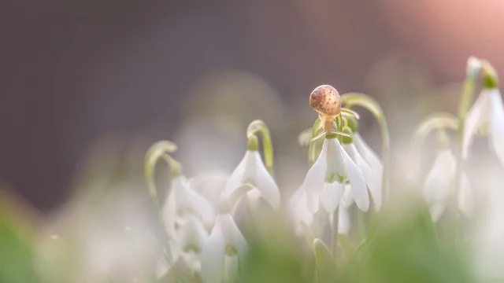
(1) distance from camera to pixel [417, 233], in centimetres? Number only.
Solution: 18.7
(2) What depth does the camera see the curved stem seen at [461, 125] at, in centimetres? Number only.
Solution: 28.7
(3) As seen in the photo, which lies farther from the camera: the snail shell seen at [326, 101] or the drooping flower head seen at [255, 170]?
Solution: drooping flower head
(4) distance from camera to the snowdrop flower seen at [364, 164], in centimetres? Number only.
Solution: 28.7
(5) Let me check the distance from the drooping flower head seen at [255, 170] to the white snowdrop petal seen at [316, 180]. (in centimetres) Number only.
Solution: 2.9
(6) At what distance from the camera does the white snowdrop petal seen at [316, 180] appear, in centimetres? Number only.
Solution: 26.9
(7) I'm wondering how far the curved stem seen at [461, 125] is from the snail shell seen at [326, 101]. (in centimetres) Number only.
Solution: 5.6
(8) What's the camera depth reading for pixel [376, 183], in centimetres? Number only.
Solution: 28.9
